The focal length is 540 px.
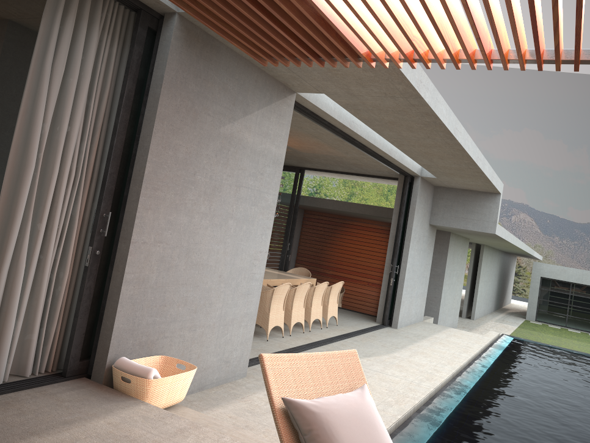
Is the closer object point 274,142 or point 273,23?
point 273,23

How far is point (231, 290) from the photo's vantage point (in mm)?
5617

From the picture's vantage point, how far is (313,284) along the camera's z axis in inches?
431

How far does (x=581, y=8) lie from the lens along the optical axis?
8.83ft

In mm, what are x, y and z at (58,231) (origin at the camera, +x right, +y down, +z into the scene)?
(-1774, 71, 4063)

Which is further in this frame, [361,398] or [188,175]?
[188,175]

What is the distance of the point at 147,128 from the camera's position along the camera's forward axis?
4.27 meters

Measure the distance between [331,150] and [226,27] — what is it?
6.29 metres

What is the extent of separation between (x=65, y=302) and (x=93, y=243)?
1.73 feet

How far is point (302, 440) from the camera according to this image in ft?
7.79

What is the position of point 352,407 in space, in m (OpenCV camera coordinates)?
(0.27, 0.85, 2.57)

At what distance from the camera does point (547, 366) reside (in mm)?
10358

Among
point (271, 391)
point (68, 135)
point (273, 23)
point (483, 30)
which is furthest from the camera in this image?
point (68, 135)

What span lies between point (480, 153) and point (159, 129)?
21.2 ft

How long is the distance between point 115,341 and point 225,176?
1794 mm

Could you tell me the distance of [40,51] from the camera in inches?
148

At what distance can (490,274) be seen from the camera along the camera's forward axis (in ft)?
79.6

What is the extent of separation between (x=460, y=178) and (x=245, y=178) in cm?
657

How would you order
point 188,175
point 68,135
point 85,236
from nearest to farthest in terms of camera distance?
point 68,135 → point 85,236 → point 188,175

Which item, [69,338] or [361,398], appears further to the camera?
[69,338]

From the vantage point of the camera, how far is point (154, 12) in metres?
4.29

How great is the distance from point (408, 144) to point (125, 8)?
5010mm

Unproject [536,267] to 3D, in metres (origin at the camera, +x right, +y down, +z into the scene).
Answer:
(11.57, 2.17, 26.15)
